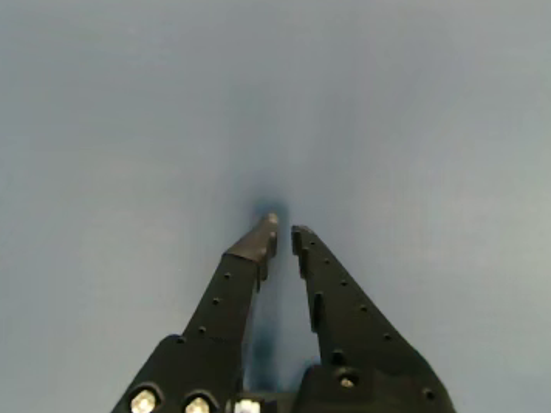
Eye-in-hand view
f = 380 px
Query: What's the depth to the spot at (x=209, y=158)? I need it in centimetres.
Result: 15.1 centimeters
Query: Give me the range from the camera to the spot at (x=362, y=102). I need it in centimetres.
Result: 15.0 centimeters
Query: Quick one: depth of the spot at (x=288, y=339)? I need it in centimetres.
Result: 16.7 centimeters
Query: What's the distance to the spot at (x=499, y=390) from the camera position? I need it in centimetres.
Result: 17.2 centimeters
Query: Work out how far the spot at (x=132, y=265) is from the camera's viewpoint. I need it in centimetres.
Result: 15.7 centimeters
Query: Please report the distance between the lens and the spot at (x=102, y=28). I need it in centimetres.
Result: 14.1 centimeters
Query: How far does the spot at (x=290, y=71) lie from the point of view of this shot? I need it in centimetres.
Result: 14.7 centimeters
